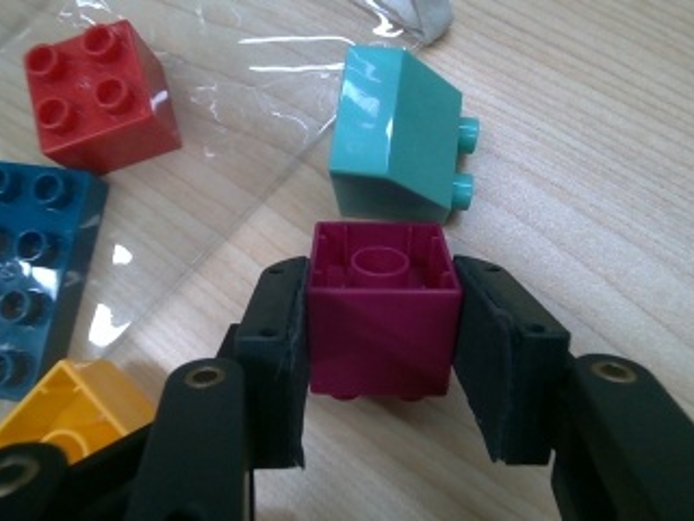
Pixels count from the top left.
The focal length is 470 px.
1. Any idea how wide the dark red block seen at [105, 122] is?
36mm
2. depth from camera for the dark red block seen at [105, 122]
123mm
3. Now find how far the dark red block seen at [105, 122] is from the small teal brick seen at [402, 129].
78mm
